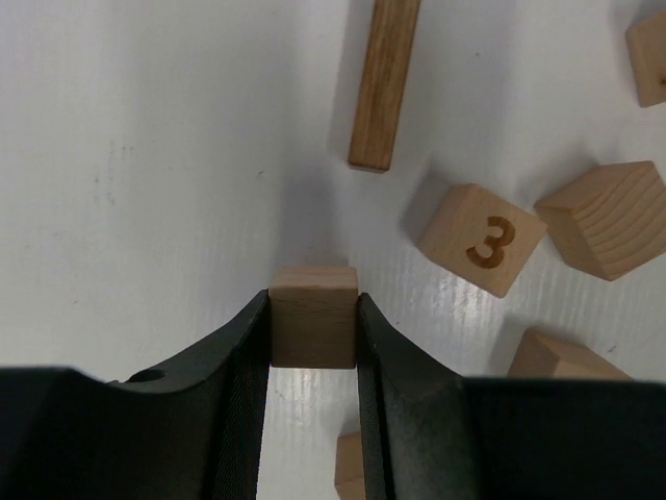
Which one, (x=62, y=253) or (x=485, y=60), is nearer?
(x=485, y=60)

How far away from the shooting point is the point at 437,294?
17.0 cm

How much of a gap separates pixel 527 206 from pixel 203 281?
138 millimetres

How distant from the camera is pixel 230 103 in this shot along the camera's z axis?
16.4cm

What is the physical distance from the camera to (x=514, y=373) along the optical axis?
0.169 m

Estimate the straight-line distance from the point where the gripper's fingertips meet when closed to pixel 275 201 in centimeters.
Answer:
4.7

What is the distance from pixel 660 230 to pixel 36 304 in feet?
0.817

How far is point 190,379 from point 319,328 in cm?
6.1

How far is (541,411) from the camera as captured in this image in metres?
0.032

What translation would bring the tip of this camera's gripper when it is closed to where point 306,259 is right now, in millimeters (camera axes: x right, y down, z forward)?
(-5, -15, 22)

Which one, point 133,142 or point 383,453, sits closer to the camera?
point 383,453

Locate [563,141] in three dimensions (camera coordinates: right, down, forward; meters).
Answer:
(0.091, -0.044, 0.158)

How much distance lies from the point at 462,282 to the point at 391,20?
102 mm

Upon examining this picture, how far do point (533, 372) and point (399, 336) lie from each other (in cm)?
8.5

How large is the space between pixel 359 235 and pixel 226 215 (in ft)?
0.185

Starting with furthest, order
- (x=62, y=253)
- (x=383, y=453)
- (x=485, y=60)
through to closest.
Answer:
(x=62, y=253), (x=485, y=60), (x=383, y=453)

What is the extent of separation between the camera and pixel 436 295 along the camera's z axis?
170 millimetres

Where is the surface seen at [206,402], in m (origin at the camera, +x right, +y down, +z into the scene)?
(-0.022, 0.026, 0.071)

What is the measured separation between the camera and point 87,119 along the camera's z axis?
0.552ft

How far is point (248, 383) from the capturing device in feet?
0.338

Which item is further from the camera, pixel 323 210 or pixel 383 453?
pixel 323 210

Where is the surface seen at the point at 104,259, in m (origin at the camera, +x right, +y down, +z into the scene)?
(-0.099, 0.003, 0.177)

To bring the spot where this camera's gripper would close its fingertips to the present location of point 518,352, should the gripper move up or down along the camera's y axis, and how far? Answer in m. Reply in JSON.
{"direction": "down", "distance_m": 0.024}

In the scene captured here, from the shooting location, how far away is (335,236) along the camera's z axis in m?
0.169

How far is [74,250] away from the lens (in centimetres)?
17.7

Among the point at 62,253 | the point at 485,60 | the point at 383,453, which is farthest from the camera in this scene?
the point at 62,253

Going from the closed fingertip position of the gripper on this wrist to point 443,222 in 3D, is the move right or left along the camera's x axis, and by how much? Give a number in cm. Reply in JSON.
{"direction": "right", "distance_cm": 4.6}
